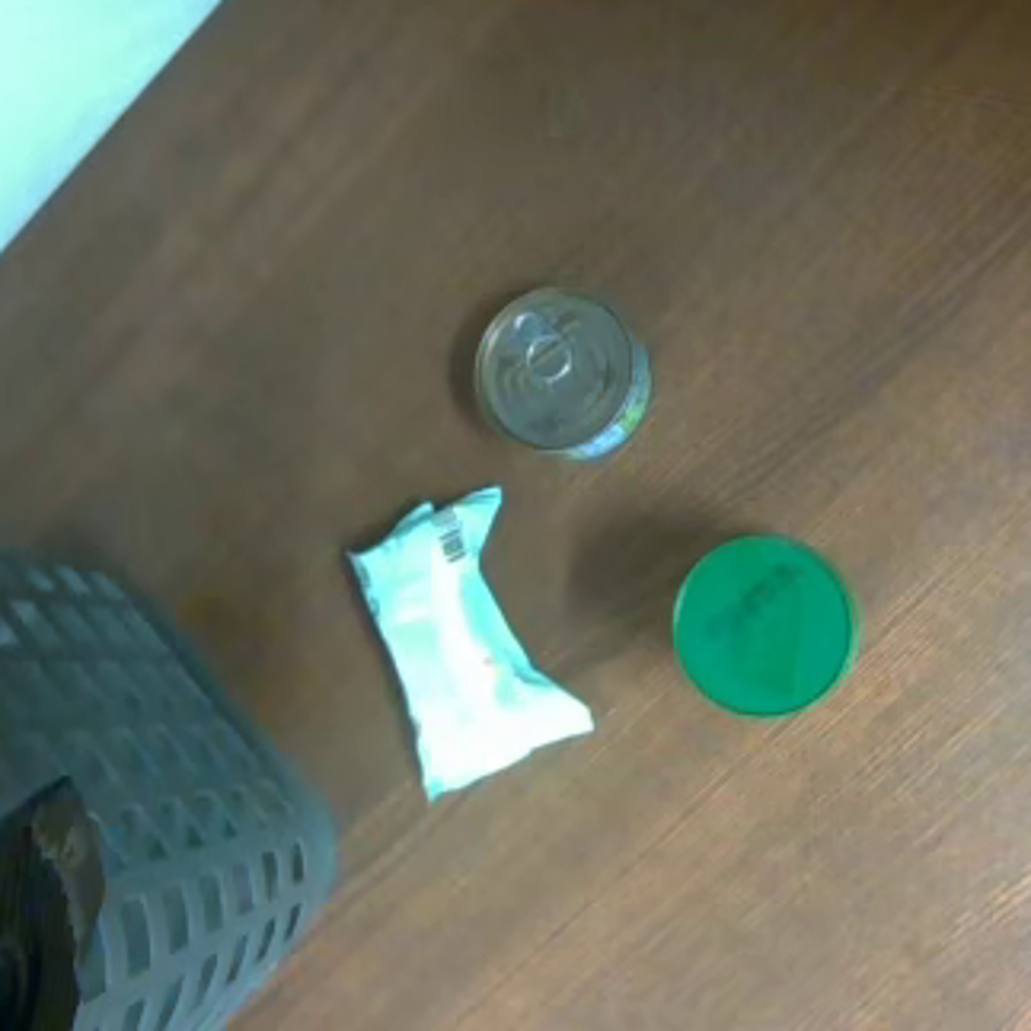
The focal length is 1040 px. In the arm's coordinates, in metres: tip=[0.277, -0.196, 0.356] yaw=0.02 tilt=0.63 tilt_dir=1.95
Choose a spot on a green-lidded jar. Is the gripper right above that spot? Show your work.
Green-lidded jar: pixel (767, 620)
Going straight down, the gripper lands at: (828, 676)
Gap right in the picture ~ -0.022 m
Gap up in the picture ~ 0.019 m
Picture right, in the arm's axes = (cos(yaw), sin(yaw)) = (cos(0.02), sin(0.02)) = (1.000, 0.020)
Picture up, in the arm's axes = (-sin(yaw), cos(yaw)) = (-0.020, 1.000)
Move = gap right * picture right + gap up * picture up = -0.022 * (1.000, 0.020) + 0.019 * (-0.020, 1.000) = (-0.022, 0.019) m
Goal = tip + move = (0.277, -0.196) + (-0.022, 0.019) = (0.255, -0.177) m
Distance to move = sqrt((-0.022)**2 + 0.019**2) = 0.029 m
Lined up (within 0.02 m)? 0.029 >= 0.02, so no
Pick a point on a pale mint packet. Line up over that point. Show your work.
Pale mint packet: pixel (489, 710)
Going straight down, the gripper lands at: (828, 676)
Gap right in the picture ~ -0.149 m
Gap up in the picture ~ -0.020 m
Picture right, in the arm's axes = (cos(yaw), sin(yaw)) = (cos(0.02), sin(0.02)) = (1.000, 0.020)
Picture up, in the arm's axes = (-sin(yaw), cos(yaw)) = (-0.020, 1.000)
Move = gap right * picture right + gap up * picture up = -0.149 * (1.000, 0.020) + (-0.020) * (-0.020, 1.000) = (-0.149, -0.023) m
Goal = tip + move = (0.277, -0.196) + (-0.149, -0.023) = (0.128, -0.219) m
Distance to move = sqrt((-0.149)**2 + (-0.023)**2) = 0.151 m
Lined up already (within 0.02 m)? 0.151 >= 0.02, so no
